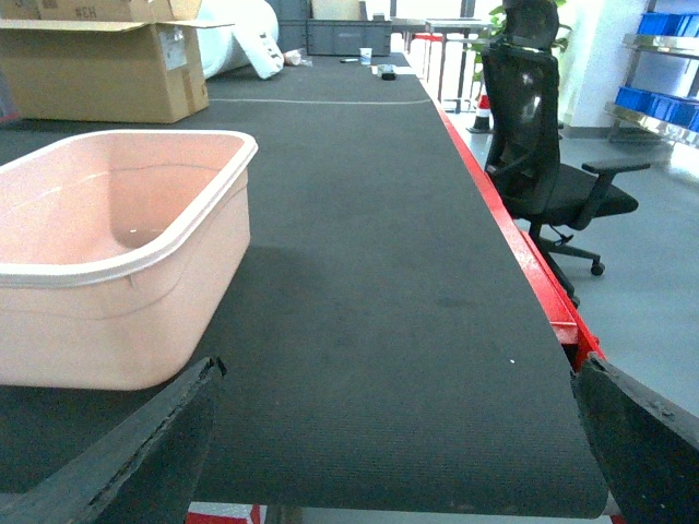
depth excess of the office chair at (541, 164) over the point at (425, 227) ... 40 inches.
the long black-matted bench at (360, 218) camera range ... 27 inches.
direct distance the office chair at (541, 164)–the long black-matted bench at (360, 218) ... 49 inches.
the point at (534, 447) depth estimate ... 14 inches.
